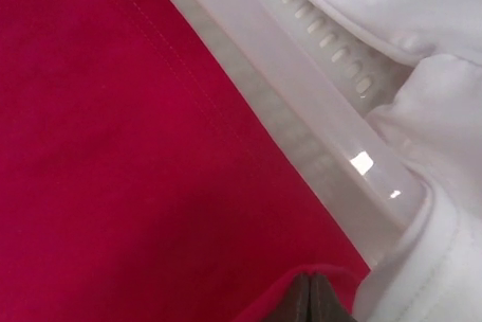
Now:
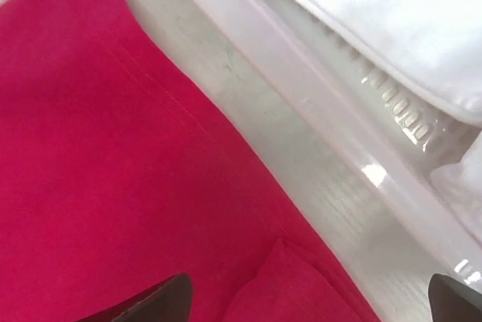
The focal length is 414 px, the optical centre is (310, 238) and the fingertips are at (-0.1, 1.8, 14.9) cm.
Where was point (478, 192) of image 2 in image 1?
[411, 125]
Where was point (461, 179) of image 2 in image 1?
[394, 113]
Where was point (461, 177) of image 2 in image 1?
[394, 110]
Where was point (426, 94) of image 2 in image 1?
[364, 35]
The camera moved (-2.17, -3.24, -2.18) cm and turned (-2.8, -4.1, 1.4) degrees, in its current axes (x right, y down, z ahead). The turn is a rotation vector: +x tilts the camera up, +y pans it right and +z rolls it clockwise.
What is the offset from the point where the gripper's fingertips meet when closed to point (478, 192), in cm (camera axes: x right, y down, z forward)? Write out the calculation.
Match in image 1: (411, 125)
Lens distortion: small
Without the rotation = (411, 125) rotated by (2.8, 4.1, -1.4) degrees = (442, 97)
Shift in y = 97 − 192 = -95 px
Pixels from centre = 97 − 238 = -141 px
Depth = (focal length × move down − pixels from centre × move ahead) ÷ shift = (414 × (-3.24) − (-141) × (-2.18)) ÷ (-95) = (-1341.36 − 307.38) ÷ (-95) = -1648.74 ÷ (-95) = 17.4 cm
Right of the camera = (x − centre x) × depth ÷ focal length = (478 − 310) × 17.4 ÷ 414 = 7.1 cm
Down from the camera = (y − centre y) × depth ÷ focal length = (192 − 238) × 17.4 ÷ 414 = -1.9 cm
Offset = (right, down, depth) − fingertips = (7.1, -1.9, 17.4) − (-0.1, 1.8, 14.9) = (7.2, -3.7, 2.5) cm
Is that point where the fingertips would close? no
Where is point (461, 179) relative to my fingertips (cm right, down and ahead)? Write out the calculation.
Match in image 1: (394, 113)
Lens distortion: small
Without the rotation = (394, 113) rotated by (2.8, 4.1, -1.4) degrees = (424, 86)
Shift in y = 86 − 179 = -93 px
Pixels from centre = 86 − 238 = -152 px
Depth = (focal length × move down − pixels from centre × move ahead) ÷ shift = (414 × (-3.24) − (-152) × (-2.18)) ÷ (-93) = (-1341.36 − 331.36) ÷ (-93) = -1672.72 ÷ (-93) = 18.0 cm
Right of the camera = (x − centre x) × depth ÷ focal length = (461 − 310) × 18.0 ÷ 414 = 6.6 cm
Down from the camera = (y − centre y) × depth ÷ focal length = (179 − 238) × 18.0 ÷ 414 = -2.6 cm
Offset = (right, down, depth) − fingertips = (6.6, -2.6, 18.0) − (-0.1, 1.8, 14.9) = (6.7, -4.4, 3.1) cm
Is that point where the fingertips would close? no
